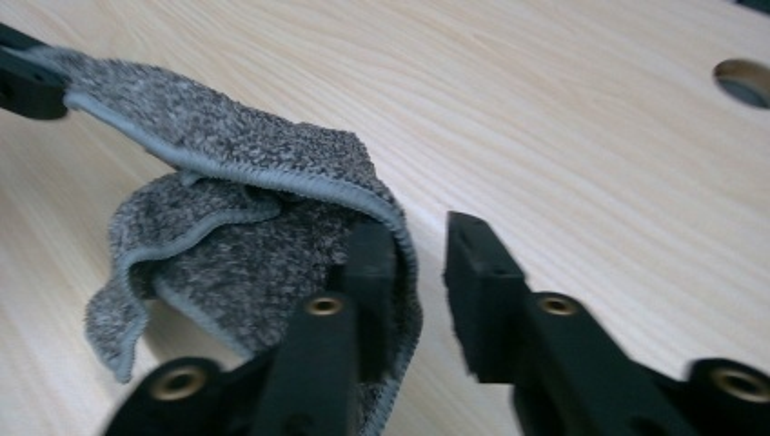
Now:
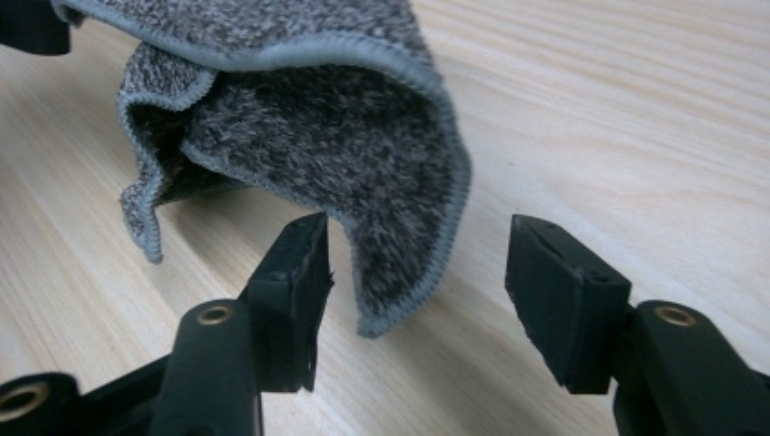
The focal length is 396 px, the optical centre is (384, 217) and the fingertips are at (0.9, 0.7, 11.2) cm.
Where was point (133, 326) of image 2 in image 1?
[75, 414]
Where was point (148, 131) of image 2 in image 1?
[136, 277]
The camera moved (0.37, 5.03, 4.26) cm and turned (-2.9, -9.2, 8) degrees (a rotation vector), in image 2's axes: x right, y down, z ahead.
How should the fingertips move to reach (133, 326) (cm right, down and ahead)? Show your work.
Match in image 1: (75, 414)
Lens distortion: small
Corrected for the turn = (75, 414) rotated by (2.9, 9.2, -8) degrees = (197, 404)
Parallax in y = 404 − 326 = 78 px
Pixels from centre = 404 − 217 = 187 px
Depth = (focal length × move down − pixels from centre × move ahead) / parallax = (396 × 5.03 − 187 × 4.26) / 78 = (1991.88 − 796.62) / 78 = 1195.26 / 78 = 15.3 cm
Right of the camera = (x − centre x) × depth / focal length = (133 − 384) × 15.3 / 396 = -9.7 cm
Down from the camera = (y − centre y) × depth / focal length = (326 − 217) × 15.3 / 396 = 4.2 cm
From the fingertips = (right, down, depth) − fingertips = (-9.7, 4.2, 15.3) − (0.9, 0.7, 11.2) = (-10.6, 3.5, 4.1) cm
Is that point where the fingertips would close? no
